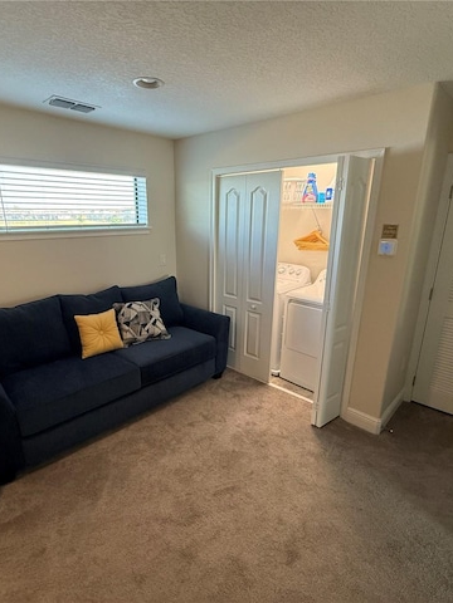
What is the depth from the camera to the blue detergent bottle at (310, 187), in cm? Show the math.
Edge pixels: (311, 172), (309, 202)
Real size parallel to the image plane ≈ 32.0 cm
Size in the image = √((311 - 309)² + (202 - 172)²) = 30 px
Focal length ≈ 320 px
Depth = focal length × real size / size in the image = 320 × 32.0 / 30 = 341.3 cm
